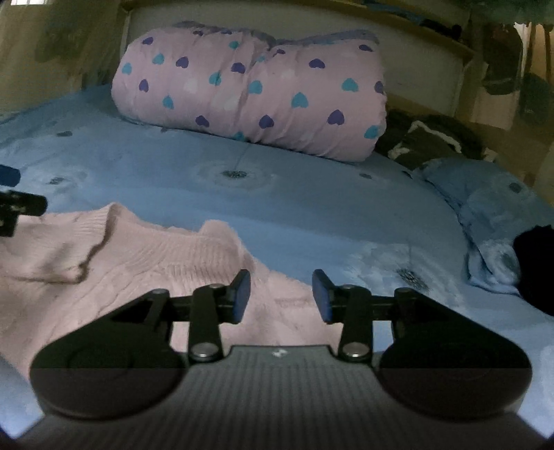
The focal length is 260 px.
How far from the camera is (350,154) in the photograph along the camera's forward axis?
0.694 m

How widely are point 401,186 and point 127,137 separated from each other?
782 millimetres

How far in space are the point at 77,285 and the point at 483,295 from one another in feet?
1.626

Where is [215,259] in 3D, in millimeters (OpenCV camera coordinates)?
(-57, 39, 215)

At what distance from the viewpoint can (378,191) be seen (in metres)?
0.571

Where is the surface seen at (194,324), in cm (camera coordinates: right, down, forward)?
(-2.6, 3.3, 6.9)

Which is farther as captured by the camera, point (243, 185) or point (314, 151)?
point (314, 151)

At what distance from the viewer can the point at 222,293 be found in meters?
0.099

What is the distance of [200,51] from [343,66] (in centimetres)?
41.3

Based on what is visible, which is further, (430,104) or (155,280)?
(430,104)

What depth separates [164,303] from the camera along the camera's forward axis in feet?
0.270

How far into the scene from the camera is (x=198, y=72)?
2.013 ft

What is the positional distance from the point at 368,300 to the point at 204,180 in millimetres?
430

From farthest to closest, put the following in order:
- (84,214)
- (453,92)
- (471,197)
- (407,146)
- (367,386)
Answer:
1. (453,92)
2. (407,146)
3. (471,197)
4. (84,214)
5. (367,386)

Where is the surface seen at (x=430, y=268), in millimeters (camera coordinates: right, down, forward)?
(217, 79, 323)

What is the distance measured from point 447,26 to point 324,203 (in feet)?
3.562

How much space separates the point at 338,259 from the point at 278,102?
1.539ft

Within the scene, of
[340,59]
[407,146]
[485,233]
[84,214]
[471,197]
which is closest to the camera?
[84,214]

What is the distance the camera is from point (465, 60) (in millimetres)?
869

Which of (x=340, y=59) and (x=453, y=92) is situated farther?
(x=453, y=92)

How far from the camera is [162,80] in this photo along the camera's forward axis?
62.0 centimetres

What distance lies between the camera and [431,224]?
462 millimetres

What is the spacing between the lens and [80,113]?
769mm
